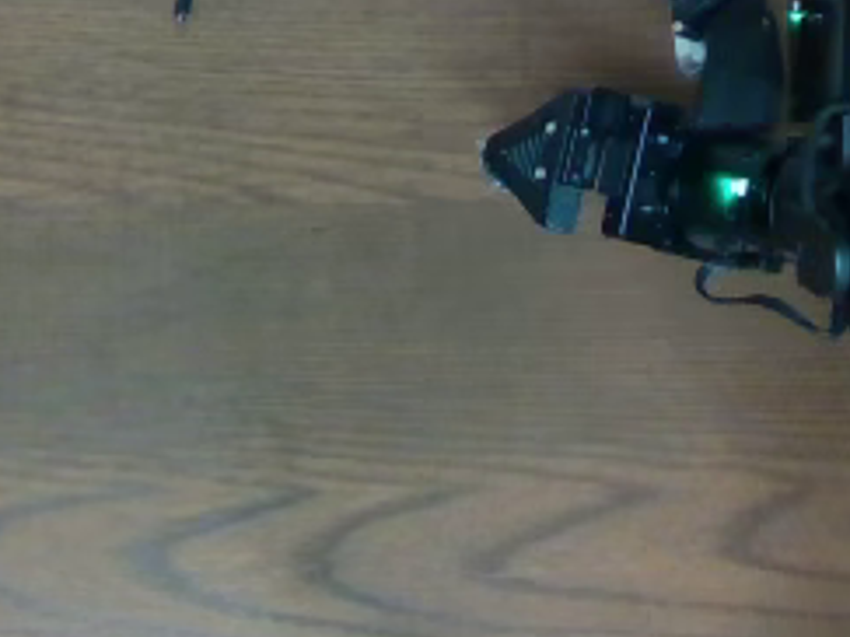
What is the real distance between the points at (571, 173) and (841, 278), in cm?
15.6
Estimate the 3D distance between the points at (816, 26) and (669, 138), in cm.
9.6
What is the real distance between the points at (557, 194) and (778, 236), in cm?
9.9
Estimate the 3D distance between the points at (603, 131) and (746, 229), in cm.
7.9
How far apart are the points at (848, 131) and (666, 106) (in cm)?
10.6
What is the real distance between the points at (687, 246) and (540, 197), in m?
0.073
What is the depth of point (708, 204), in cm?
71.7
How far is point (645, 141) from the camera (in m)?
0.721
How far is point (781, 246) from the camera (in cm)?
69.2
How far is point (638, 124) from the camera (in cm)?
72.5
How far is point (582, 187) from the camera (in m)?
0.741
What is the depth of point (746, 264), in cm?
77.4
